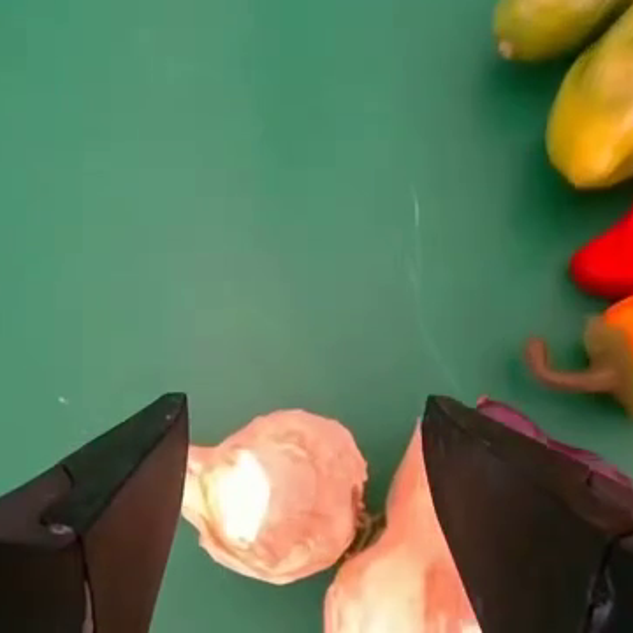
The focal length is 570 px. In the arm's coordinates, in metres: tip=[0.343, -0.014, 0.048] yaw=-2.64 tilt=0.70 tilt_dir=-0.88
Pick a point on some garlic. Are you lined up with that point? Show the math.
Garlic: pixel (278, 493)
Spot straight below the gripper: (316, 438)
Error right in the image ~ -0.008 m
Error up in the image ~ -0.012 m
Image right, in the arm's axes = (cos(yaw), sin(yaw)) = (cos(-2.64), sin(-2.64)) = (-0.877, -0.481)
Image up, in the arm's axes = (-sin(yaw), cos(yaw)) = (0.481, -0.877)
Move = error right * image right + error up * image up = -0.008 * (-0.877, -0.481) + (-0.012) * (0.481, -0.877) = (0.001, 0.014) m
Target = tip + move = (0.343, -0.014) + (0.001, 0.014) = (0.344, 0.000) m
Distance to move = sqrt(0.001**2 + 0.014**2) = 0.014 m
Lined up (within 0.02 m)? 0.014 < 0.02, so yes
